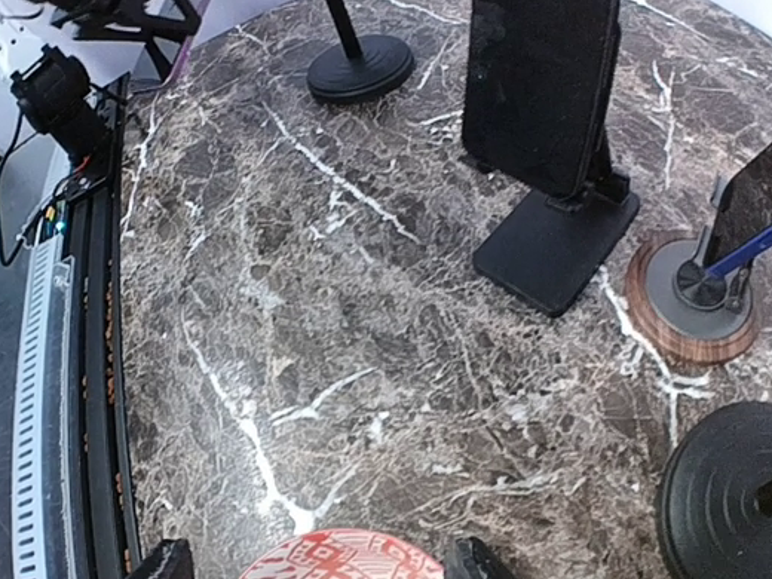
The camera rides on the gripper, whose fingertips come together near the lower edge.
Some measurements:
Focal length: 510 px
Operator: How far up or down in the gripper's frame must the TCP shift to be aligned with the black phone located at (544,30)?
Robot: 0.116 meters up.
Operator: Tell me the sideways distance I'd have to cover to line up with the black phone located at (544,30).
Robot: 0.096 meters right.
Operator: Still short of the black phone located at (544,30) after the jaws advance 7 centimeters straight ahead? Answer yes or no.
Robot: Yes.
